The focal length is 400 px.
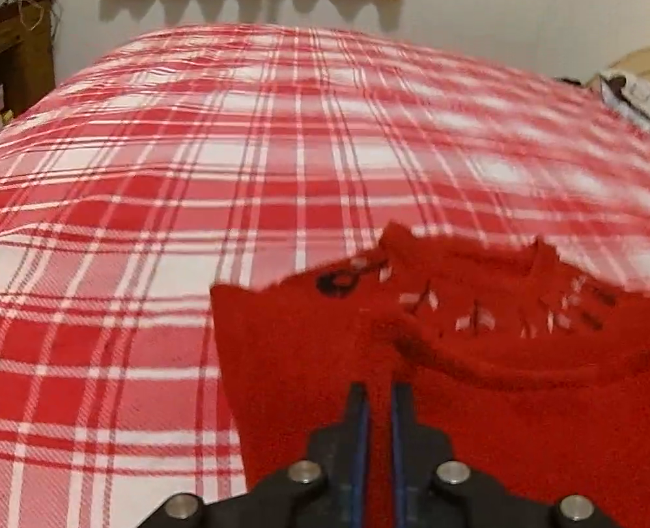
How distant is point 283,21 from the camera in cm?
174.4

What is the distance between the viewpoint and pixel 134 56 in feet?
2.325

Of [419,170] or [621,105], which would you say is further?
[621,105]

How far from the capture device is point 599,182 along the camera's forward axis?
1.619 ft

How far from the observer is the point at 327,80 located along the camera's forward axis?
624 millimetres

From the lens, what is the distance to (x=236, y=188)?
1.139ft

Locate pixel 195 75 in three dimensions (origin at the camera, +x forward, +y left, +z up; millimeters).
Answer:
(590, 224, 313)

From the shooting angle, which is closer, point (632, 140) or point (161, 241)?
point (161, 241)

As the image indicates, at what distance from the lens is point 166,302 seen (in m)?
0.246

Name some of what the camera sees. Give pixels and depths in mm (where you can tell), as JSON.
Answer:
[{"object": "red knit sweater", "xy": [587, 422]}, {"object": "bed", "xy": [131, 240], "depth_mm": 282}]

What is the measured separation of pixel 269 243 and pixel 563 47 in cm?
231.7

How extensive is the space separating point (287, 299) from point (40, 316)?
17.2 cm

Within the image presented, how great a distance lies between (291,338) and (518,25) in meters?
2.347

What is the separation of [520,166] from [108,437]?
1.715 feet

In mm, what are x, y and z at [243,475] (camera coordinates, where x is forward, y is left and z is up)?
(171, 42, -101)

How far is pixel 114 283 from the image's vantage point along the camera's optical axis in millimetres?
250

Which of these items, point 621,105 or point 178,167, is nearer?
point 178,167

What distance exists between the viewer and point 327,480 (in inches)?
2.98
